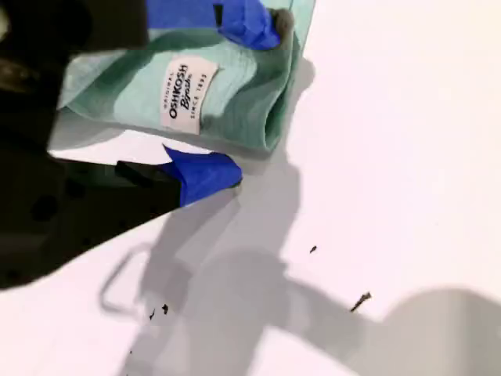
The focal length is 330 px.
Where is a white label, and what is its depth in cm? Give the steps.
Position in the image: (190, 74)
Endpoints: (174, 129), (195, 56)
Apparent size = sqrt((195 - 174)**2 + (129 - 56)**2) = 76 px
Real size ~ 2.7 cm
Distance from the camera = focal length * real size / apparent size = 330 * 2.7 / 76 = 11.7 cm
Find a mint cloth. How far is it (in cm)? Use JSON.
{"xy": [244, 106], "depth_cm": 10.3}
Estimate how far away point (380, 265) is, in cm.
9.1
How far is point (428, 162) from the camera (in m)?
0.09
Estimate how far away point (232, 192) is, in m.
0.12
